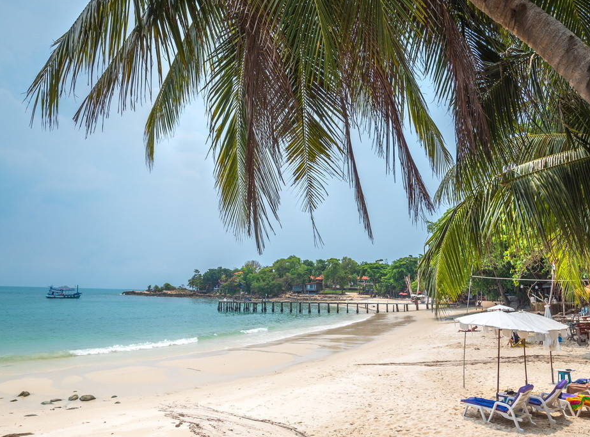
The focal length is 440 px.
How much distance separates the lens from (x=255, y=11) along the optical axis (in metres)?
2.33

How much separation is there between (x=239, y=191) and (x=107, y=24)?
174 centimetres

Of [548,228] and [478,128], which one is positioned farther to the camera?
[548,228]

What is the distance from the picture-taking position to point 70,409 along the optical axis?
33.3ft

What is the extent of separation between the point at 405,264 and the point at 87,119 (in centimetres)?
7104

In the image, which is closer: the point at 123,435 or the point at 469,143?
the point at 469,143

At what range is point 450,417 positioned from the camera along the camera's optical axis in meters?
7.55

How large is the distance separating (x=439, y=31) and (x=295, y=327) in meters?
34.0

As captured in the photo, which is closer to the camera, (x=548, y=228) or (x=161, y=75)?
(x=161, y=75)

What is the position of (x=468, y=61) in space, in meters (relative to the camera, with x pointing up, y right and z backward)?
(1.00, 1.09, -2.78)

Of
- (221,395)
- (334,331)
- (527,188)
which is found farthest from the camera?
(334,331)

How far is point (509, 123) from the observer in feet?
13.7

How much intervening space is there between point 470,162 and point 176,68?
9.58ft

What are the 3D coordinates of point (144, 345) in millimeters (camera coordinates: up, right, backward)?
(-7240, -8623, -24791)

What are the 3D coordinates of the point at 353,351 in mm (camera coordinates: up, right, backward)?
(-5953, 2592, -19980)

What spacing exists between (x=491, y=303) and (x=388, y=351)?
18133 millimetres

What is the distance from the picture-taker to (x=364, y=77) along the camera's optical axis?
234 centimetres

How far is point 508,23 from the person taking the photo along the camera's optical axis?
7.96 feet

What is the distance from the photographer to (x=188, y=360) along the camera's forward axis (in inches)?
709

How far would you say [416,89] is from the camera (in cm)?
285

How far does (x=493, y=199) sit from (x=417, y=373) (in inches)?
347

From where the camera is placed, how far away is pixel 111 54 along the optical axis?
3.11 meters

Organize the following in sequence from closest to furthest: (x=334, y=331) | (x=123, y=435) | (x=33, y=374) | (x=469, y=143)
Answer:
(x=469, y=143)
(x=123, y=435)
(x=33, y=374)
(x=334, y=331)
